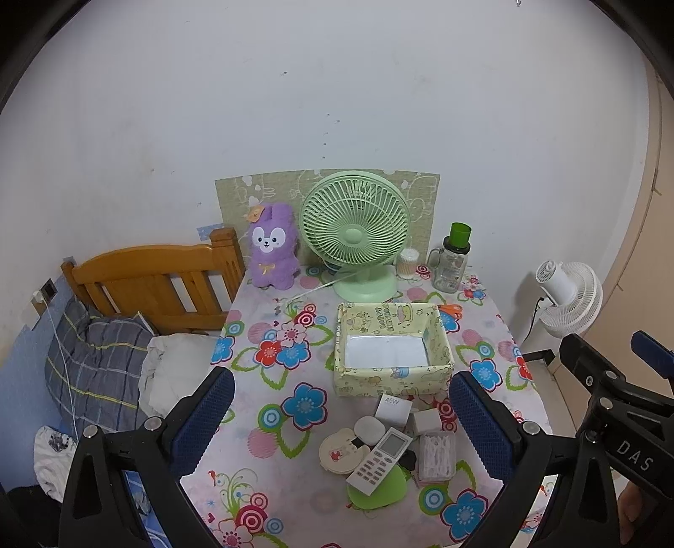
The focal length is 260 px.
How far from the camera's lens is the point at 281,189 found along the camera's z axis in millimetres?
615

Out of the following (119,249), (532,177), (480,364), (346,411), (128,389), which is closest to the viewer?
(346,411)

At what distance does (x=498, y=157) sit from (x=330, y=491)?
0.849m

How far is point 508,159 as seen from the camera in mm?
542

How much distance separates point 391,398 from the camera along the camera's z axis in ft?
1.366

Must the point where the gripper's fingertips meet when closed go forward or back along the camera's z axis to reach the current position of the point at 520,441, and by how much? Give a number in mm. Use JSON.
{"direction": "back", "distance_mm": 72}

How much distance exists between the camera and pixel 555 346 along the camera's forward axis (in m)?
1.140

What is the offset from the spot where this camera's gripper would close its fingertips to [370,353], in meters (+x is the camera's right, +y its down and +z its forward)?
(0.061, 0.083, 0.383)

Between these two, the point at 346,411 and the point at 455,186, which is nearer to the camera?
the point at 346,411

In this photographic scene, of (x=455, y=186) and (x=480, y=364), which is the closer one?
(x=480, y=364)

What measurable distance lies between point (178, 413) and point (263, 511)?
367 millimetres

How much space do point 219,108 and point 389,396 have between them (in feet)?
2.393

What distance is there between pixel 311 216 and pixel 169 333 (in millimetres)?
843

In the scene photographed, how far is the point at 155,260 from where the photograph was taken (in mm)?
681

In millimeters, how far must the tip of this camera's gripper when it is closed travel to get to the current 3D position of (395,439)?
318

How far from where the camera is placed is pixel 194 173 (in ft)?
1.832

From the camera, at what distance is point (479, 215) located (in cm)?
66.3

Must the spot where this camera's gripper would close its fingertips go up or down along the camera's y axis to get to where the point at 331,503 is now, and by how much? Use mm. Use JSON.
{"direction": "down", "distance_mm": 284}

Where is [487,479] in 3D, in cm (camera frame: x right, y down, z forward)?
(24.9, 31.3, 30.1)

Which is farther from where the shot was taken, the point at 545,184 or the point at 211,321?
the point at 211,321

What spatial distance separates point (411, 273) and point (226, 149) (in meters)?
0.598

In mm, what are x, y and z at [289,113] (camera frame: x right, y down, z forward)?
(-117, -421, 486)

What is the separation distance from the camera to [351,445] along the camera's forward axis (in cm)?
37.1

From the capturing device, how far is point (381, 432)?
0.379m

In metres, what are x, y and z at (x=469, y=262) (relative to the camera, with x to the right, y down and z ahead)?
(0.424, -0.105, 0.776)

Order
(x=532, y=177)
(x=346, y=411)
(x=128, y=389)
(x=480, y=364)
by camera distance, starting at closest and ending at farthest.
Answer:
1. (x=346, y=411)
2. (x=480, y=364)
3. (x=532, y=177)
4. (x=128, y=389)

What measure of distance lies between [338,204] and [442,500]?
0.527 meters
